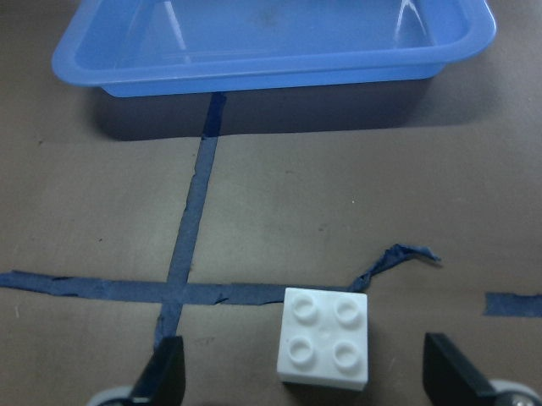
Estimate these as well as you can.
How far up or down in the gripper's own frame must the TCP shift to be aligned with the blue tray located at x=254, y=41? up 15.9 centimeters
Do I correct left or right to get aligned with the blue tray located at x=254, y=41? left
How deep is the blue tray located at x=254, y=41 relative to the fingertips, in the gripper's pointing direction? about 14.0 centimeters
